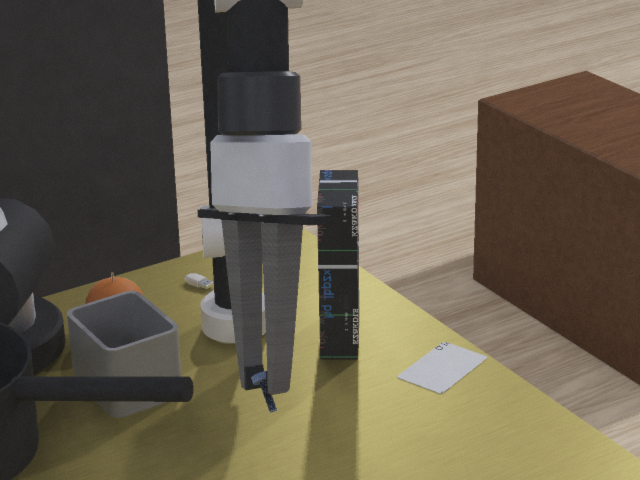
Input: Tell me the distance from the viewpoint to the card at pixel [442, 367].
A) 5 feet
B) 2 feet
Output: A
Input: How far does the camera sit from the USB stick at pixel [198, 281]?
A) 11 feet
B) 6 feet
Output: B
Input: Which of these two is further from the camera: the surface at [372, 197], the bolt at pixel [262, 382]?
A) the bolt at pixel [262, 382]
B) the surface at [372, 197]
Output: B
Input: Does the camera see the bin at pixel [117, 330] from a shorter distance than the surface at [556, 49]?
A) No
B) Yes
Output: B
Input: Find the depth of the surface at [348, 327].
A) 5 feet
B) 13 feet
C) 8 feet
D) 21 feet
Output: A
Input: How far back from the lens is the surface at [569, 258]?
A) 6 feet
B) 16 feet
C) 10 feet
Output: C
